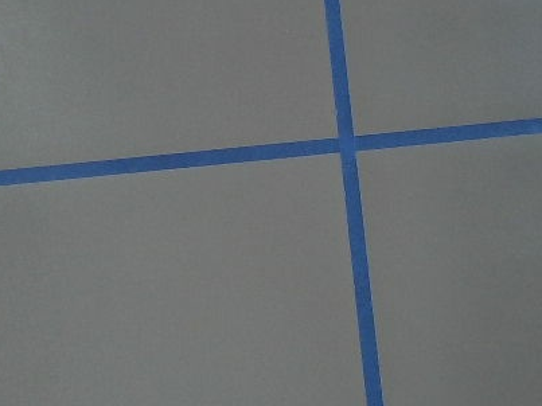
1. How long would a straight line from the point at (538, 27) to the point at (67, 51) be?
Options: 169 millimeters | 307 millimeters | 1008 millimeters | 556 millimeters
307 millimeters
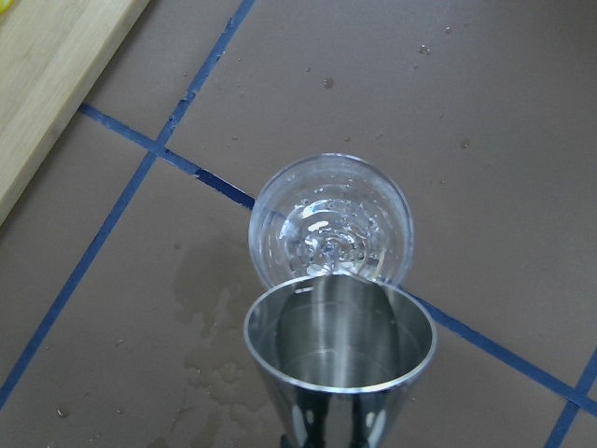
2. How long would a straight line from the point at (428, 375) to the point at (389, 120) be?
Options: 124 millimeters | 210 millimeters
210 millimeters
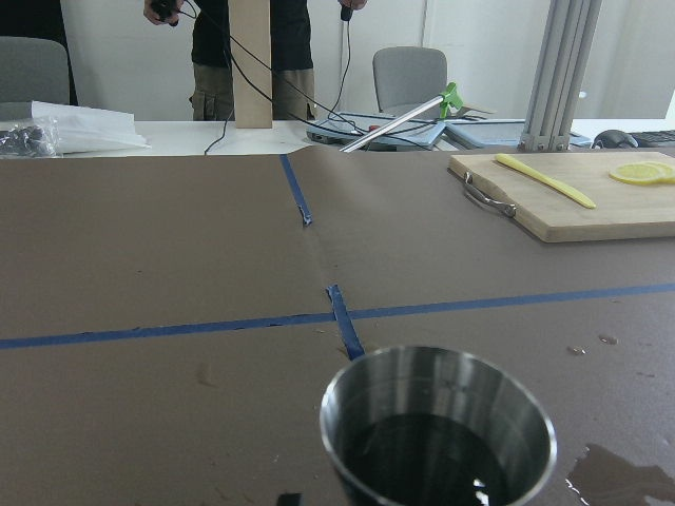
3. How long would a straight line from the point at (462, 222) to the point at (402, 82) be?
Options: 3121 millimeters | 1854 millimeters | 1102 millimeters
1854 millimeters
